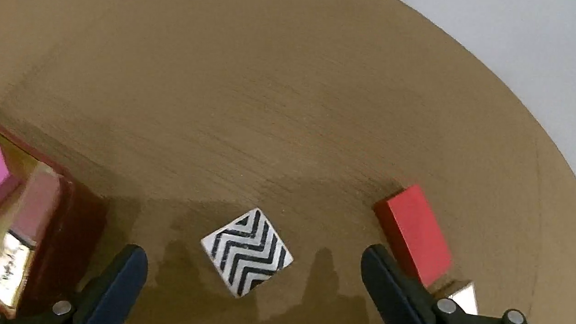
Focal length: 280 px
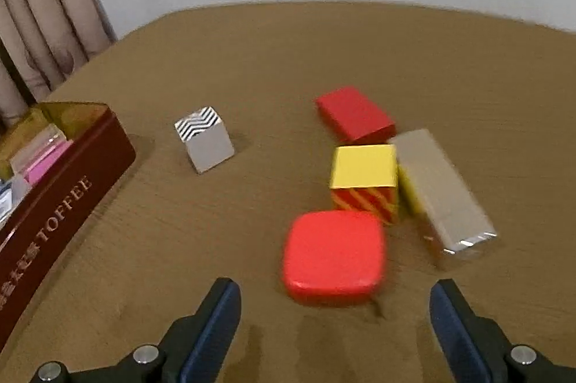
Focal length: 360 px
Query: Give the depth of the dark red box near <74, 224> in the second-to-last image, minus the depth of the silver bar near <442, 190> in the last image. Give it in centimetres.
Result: -6.7
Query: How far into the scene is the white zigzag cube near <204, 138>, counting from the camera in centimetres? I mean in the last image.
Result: 22.1
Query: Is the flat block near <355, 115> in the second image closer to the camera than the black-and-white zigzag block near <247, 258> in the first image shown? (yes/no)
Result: No.
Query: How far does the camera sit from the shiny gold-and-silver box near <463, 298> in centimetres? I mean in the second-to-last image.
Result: 12.8
